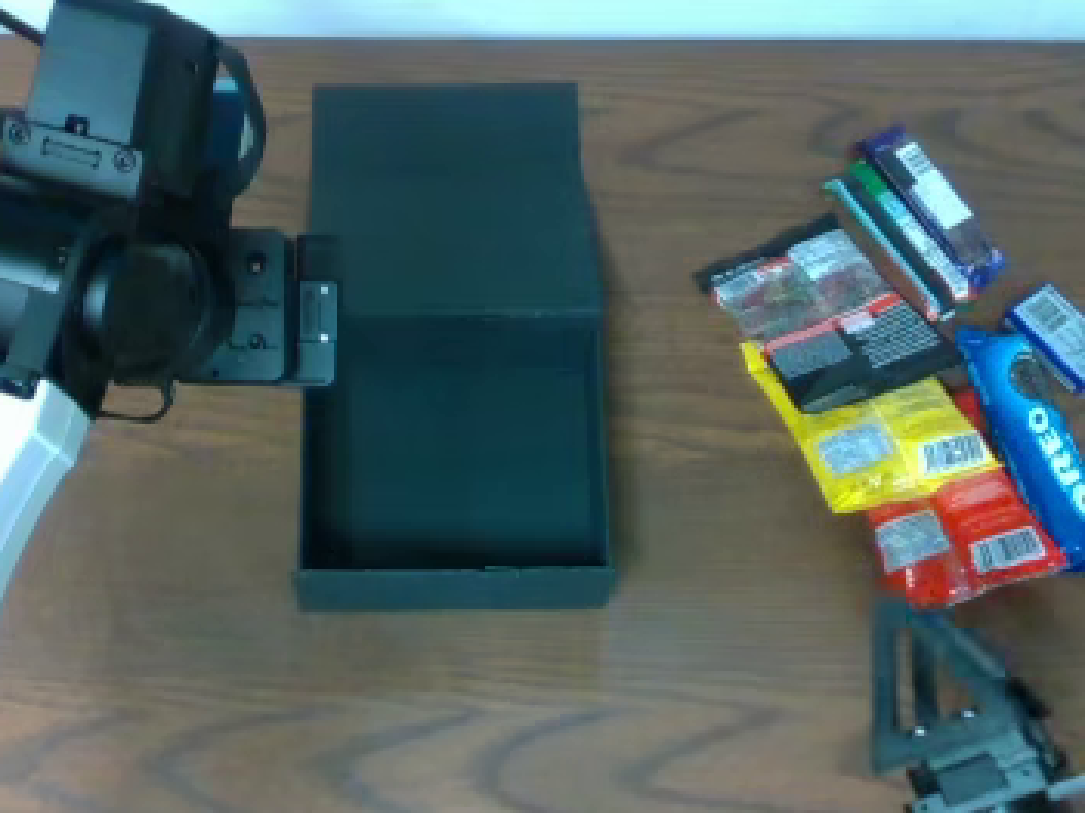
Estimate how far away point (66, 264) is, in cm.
42.3
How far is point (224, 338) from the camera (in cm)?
60.3
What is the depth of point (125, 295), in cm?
45.3
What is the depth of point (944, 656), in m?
0.620
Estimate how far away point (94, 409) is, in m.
0.469
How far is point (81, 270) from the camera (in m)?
0.428
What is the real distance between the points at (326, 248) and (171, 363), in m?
0.090
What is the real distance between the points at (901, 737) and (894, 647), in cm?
4.1
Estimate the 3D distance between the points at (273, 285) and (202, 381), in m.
0.051
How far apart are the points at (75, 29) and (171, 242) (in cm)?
9.7
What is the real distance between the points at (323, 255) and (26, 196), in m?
0.201
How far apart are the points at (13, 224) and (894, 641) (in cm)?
41.3
